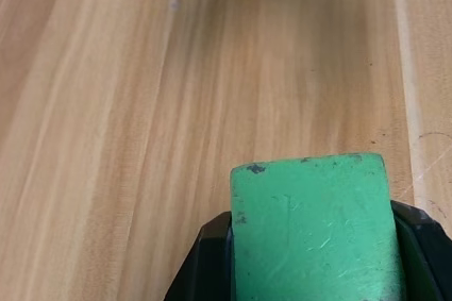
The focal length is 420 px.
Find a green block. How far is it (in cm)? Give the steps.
Position in the image: (318, 265)
Edge pixels: (234, 247), (396, 237)
Size in the image = sqrt((396 - 234)^2 + (247 - 237)^2) = 162 px
True size: about 4.1 cm
Distance = focal length * true size / size in the image = 420 * 4.1 / 162 = 10.6 cm
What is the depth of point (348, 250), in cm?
10.6
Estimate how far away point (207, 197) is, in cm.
21.1
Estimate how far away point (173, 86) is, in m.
0.236
